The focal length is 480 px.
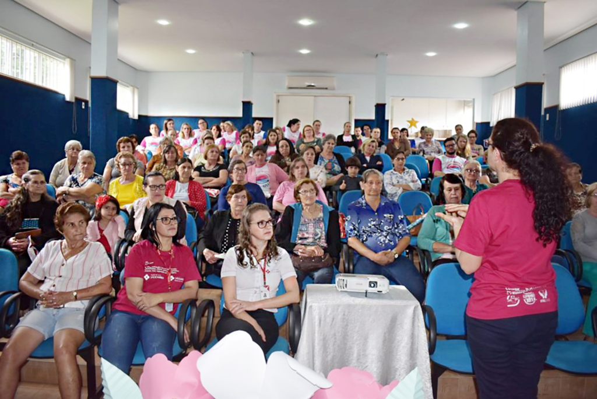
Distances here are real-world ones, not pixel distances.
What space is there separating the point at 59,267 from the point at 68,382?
691 mm

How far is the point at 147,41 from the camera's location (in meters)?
9.88

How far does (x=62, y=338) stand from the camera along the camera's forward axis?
7.72ft

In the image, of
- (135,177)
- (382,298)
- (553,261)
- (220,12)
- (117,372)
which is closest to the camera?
(117,372)

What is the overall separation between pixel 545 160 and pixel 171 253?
196 centimetres

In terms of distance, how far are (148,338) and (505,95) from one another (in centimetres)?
1206

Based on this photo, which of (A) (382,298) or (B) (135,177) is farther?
(B) (135,177)

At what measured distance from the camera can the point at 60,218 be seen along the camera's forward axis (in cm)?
272

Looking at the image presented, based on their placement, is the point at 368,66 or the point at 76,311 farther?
the point at 368,66

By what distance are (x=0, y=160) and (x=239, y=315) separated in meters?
6.60

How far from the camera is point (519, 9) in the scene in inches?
283

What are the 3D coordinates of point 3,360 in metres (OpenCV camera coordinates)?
(-1.38, 0.76, 2.24)

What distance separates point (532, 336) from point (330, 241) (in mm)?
2021

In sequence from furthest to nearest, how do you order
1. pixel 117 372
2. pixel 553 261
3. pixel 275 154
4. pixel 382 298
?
pixel 275 154, pixel 553 261, pixel 382 298, pixel 117 372

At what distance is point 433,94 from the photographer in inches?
526

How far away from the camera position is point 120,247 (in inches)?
135

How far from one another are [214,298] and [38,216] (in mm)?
1557

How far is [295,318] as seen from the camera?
92.4 inches

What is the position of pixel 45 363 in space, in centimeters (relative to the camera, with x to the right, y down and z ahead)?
(-148, 95, 279)

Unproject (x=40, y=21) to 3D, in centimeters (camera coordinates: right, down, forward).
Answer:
(-446, -308, 827)

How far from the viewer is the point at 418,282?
3309 millimetres

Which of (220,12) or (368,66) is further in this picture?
(368,66)

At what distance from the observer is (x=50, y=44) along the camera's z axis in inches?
342
